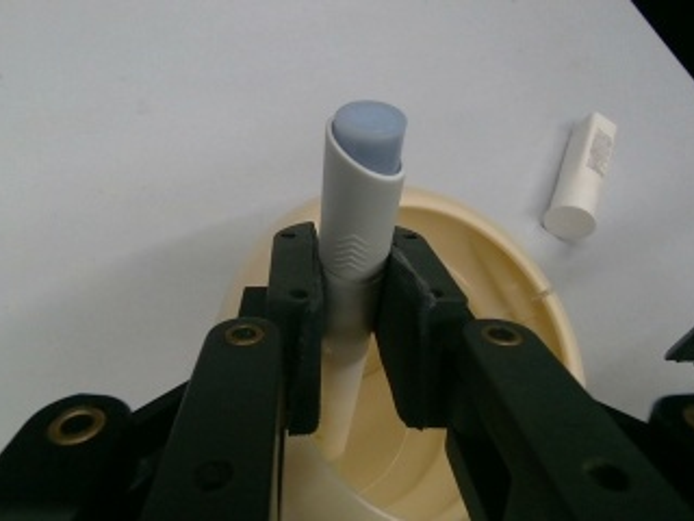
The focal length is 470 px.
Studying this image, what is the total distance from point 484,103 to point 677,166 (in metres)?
0.16

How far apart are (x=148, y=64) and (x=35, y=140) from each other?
6.9 centimetres

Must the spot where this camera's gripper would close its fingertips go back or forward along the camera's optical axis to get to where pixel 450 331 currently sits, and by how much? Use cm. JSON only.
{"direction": "back", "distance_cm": 3.0}

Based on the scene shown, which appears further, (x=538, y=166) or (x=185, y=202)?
(x=538, y=166)

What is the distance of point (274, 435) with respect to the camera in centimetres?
5.5

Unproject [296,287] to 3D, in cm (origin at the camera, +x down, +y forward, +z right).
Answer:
(0.5, 8.6, -1.0)

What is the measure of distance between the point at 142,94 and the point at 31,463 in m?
0.21

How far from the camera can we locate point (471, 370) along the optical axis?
0.07 metres

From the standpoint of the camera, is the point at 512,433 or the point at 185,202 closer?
the point at 512,433

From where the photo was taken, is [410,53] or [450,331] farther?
[410,53]

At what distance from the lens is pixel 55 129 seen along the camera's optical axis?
202 mm

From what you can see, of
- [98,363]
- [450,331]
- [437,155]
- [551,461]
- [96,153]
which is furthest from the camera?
[437,155]

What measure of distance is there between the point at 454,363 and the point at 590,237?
0.25 meters

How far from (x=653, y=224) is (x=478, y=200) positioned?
0.14 metres

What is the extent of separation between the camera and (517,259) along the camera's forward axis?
0.14 meters

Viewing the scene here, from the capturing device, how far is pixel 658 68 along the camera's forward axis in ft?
1.29

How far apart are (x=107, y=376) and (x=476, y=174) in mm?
220

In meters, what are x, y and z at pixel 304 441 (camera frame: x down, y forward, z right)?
(0.033, 0.085, -0.008)

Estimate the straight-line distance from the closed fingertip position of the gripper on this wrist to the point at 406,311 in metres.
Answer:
0.03

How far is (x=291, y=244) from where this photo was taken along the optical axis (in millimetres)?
102

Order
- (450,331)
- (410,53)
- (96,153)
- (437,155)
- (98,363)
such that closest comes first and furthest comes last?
(450,331), (98,363), (96,153), (437,155), (410,53)

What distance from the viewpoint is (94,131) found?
0.682 feet

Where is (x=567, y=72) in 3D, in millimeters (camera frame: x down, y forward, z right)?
(-135, 349, 158)

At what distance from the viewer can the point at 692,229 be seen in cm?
33.4

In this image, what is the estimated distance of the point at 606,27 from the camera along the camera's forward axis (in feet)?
1.28

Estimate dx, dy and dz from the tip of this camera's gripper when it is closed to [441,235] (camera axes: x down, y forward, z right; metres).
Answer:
(-0.014, 0.027, 0.026)

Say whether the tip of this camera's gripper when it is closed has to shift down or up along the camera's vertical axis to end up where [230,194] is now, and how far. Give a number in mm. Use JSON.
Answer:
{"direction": "up", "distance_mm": 38}
